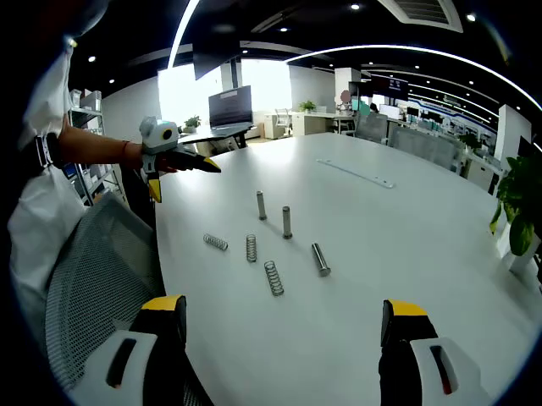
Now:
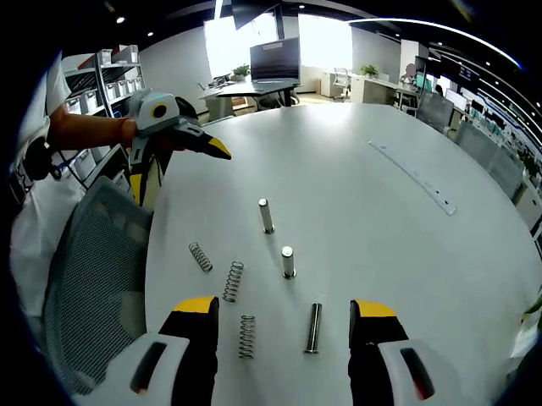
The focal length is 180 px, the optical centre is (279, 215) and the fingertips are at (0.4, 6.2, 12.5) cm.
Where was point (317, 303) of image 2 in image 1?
[314, 243]
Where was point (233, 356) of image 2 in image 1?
[266, 296]
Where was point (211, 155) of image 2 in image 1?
[204, 170]
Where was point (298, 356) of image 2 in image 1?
[314, 279]
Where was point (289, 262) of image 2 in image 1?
[287, 223]
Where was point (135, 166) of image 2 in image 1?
[151, 174]
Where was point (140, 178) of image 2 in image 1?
[157, 183]
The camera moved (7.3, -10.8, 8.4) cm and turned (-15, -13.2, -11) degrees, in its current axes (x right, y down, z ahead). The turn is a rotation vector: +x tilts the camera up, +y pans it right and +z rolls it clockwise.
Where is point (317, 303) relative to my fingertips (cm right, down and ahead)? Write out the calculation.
Same point in image 1: (314, 243)
Lens distortion: too large to triangulate
Estimated depth ≈ 18.3 cm
Right of the camera ≈ 4.3 cm
Down from the camera ≈ 10.0 cm
Offset = (right, down, depth) - fingertips = (4.3, 10.0, 18.3) - (0.4, 6.2, 12.5) = (3.9, 3.8, 5.8) cm
Is that point where the fingertips would close? no
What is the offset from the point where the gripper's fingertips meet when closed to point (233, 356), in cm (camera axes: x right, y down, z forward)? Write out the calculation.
Same point in image 1: (266, 296)
Lens distortion: too large to triangulate
Estimated depth ≈ 15.0 cm
Right of the camera ≈ -5.2 cm
Down from the camera ≈ 15.8 cm
Offset = (right, down, depth) - fingertips = (-5.2, 15.8, 15.0) - (0.4, 6.2, 12.5) = (-5.6, 9.6, 2.5) cm
Is that point where the fingertips would close? no
